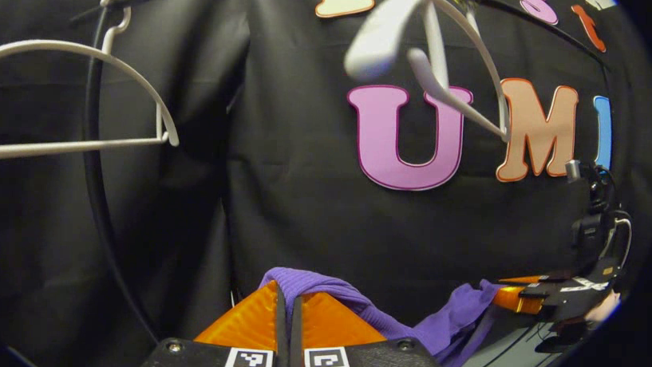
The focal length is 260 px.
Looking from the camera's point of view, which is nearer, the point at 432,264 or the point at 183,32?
the point at 183,32

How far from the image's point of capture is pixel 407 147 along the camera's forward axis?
0.598m

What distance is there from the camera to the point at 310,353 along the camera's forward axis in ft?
0.227

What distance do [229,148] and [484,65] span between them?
2.337 feet

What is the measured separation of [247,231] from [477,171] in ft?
2.035

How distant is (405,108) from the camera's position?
0.578 meters

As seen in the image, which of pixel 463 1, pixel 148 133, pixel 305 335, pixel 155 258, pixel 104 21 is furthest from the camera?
pixel 155 258

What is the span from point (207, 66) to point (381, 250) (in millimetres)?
668

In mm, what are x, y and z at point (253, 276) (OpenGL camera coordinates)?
(-202, -314, -681)

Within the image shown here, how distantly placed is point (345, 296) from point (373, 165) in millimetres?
512

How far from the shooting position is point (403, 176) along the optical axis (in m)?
0.606

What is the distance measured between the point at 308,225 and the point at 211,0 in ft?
2.398

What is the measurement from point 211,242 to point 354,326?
59.2 centimetres

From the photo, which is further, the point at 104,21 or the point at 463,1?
the point at 463,1

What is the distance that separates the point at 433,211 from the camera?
58.8 cm

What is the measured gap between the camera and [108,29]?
130 mm

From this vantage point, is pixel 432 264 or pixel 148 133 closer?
pixel 148 133

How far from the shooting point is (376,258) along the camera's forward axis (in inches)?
25.10

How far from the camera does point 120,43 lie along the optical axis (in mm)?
276

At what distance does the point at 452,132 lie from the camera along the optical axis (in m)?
0.554

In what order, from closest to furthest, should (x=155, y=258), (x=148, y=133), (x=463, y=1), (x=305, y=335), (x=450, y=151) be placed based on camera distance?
(x=305, y=335)
(x=463, y=1)
(x=148, y=133)
(x=155, y=258)
(x=450, y=151)

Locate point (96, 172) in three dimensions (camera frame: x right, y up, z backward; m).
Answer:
(-0.202, 0.006, -0.158)

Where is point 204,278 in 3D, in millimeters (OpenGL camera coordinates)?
(-296, -281, -553)
